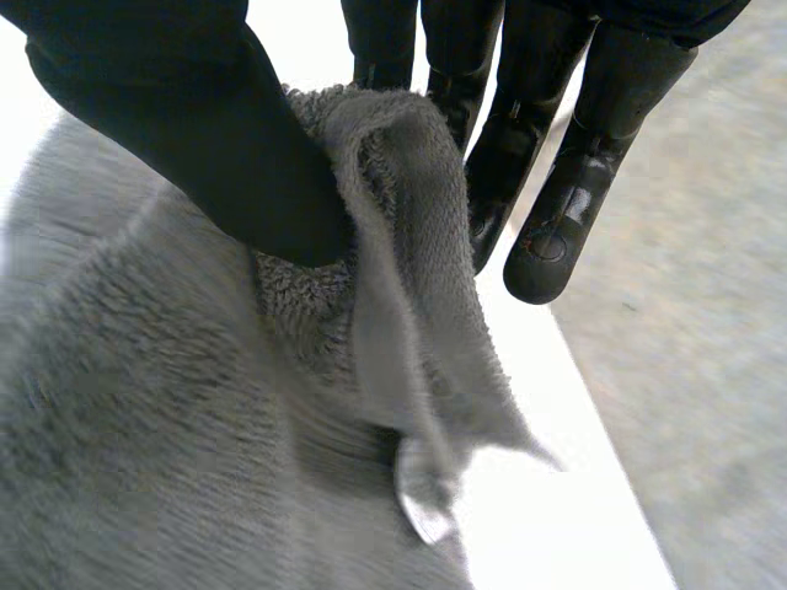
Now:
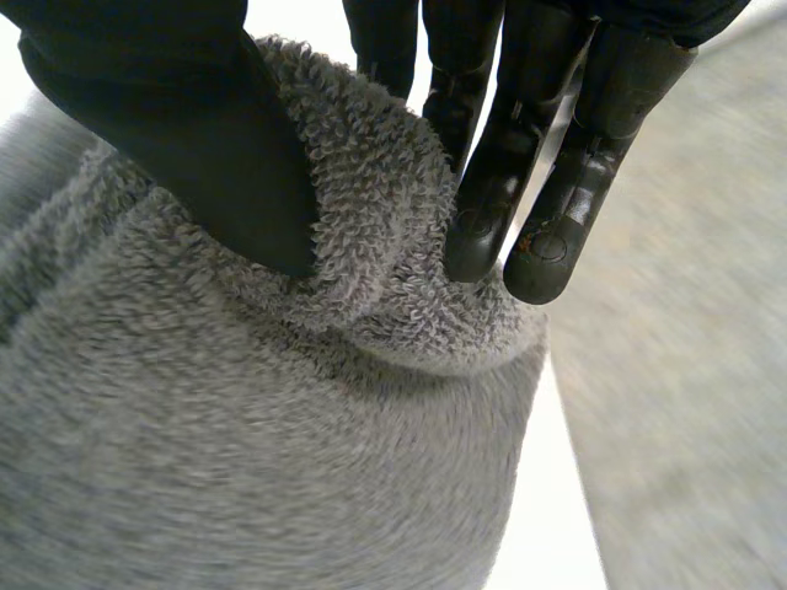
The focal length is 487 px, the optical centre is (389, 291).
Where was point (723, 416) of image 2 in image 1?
[774, 401]
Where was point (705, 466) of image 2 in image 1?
[765, 459]
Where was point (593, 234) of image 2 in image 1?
[595, 233]
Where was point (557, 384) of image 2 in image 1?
[589, 393]
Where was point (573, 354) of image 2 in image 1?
[601, 360]
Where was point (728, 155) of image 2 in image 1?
[722, 136]
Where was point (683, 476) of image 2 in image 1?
[743, 473]
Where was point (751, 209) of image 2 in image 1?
[758, 185]
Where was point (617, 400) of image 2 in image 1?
[657, 401]
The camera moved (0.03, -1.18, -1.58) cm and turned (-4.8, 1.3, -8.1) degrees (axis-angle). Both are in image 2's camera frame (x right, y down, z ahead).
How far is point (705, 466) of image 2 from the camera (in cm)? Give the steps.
Same point in image 1: (765, 459)
Lens distortion: small
Without the rotation = (765, 459) rotated by (4.8, -1.3, 8.1) degrees = (714, 460)
Shift in x = 714 − 705 = 9 px, too small to triangulate
Depth ≈ 55.6 cm
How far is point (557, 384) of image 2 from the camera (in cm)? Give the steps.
Same point in image 1: (589, 393)
Lens distortion: small
Without the rotation = (589, 393) rotated by (4.8, -1.3, 8.1) degrees = (560, 376)
Shift in y = 376 − 384 = -8 px, too small to triangulate
Depth ≈ 68.8 cm
